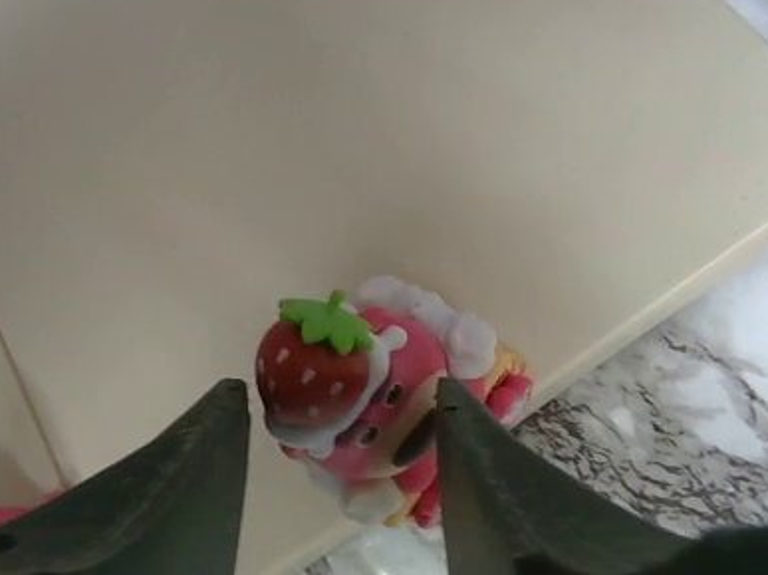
How far the fingers are from the strawberry-capped figurine at pixel (358, 401)? Report lengths in meters. Number only.
Answer: 0.007
